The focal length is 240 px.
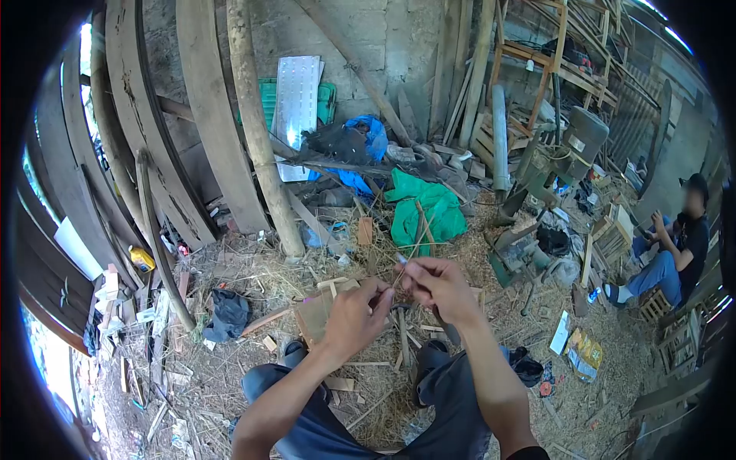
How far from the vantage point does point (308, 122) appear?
1.054 meters

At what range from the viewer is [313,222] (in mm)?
933

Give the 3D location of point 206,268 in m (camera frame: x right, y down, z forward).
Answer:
(-0.836, 0.153, 0.930)

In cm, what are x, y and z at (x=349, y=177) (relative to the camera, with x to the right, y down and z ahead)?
(-12.6, -26.7, 105.0)

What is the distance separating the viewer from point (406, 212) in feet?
3.101

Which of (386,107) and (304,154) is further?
(386,107)

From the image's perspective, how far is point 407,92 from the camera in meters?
1.276

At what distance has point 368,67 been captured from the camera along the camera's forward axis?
1120mm

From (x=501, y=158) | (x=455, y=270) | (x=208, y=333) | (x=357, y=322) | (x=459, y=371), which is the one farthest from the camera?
(x=501, y=158)

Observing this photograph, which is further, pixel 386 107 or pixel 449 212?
pixel 386 107

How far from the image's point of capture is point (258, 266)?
89.0 centimetres

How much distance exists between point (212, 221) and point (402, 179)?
3.231 feet

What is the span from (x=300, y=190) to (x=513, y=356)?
119.5 centimetres

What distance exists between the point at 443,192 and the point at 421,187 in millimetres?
103

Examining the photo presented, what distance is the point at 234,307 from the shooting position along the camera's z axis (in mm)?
788

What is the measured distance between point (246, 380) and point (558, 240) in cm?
124.6

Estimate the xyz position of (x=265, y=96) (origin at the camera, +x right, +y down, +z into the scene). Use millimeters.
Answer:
(-585, -738, 986)

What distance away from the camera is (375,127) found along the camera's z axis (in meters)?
1.243

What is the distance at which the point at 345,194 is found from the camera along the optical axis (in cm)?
109.2

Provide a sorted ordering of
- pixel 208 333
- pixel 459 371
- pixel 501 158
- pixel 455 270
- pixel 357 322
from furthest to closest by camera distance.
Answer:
pixel 501 158 > pixel 208 333 > pixel 459 371 > pixel 455 270 > pixel 357 322

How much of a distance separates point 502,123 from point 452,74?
0.476 meters

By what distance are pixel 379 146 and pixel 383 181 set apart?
22.5 centimetres

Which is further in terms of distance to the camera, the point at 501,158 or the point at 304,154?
the point at 501,158
